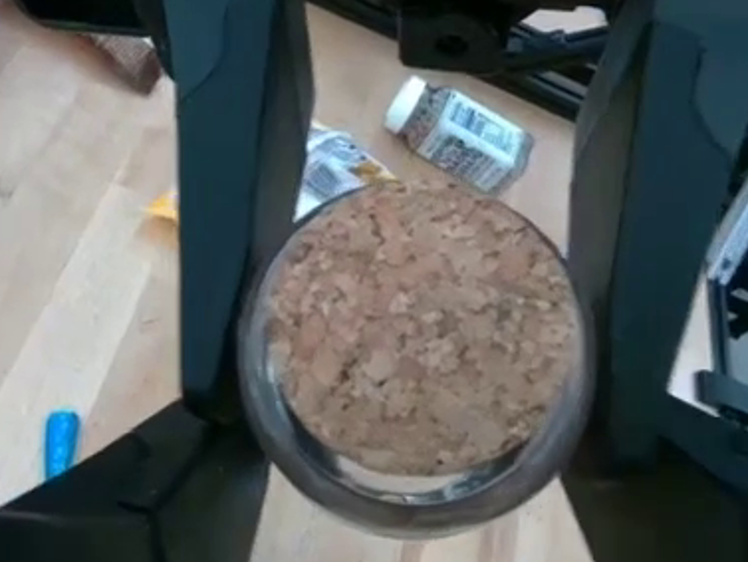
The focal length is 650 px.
on the wrist cam picture how far up or down is the cork lid seen at column 425, row 332 from where the fingers aim
Tell me briefly.
=> Moving 2.8 cm up aligns it.
Looking at this photo, what's the depth of the cork lid seen at column 425, row 332? Tell me briefly.
=> 6.1 cm, roughly.
